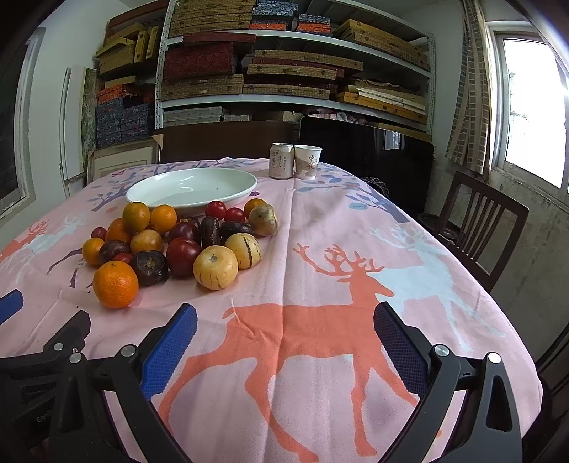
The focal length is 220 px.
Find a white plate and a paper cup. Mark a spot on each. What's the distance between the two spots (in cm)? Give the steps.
White plate: pixel (186, 190), depth ≈ 42.2 cm
Paper cup: pixel (307, 156), depth ≈ 51.3 cm
Gap across the image ≈ 28.1 cm
Depth gap = 51.3 - 42.2 = 9.1 cm
Total distance = √(gap across the image² + depth gap²) = √(28.1² + 9.1²) = 29.5 cm
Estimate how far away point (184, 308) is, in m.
0.10
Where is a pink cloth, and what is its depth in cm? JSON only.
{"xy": [285, 349], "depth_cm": 14.3}
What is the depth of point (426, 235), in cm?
29.6
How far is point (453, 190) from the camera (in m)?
0.65
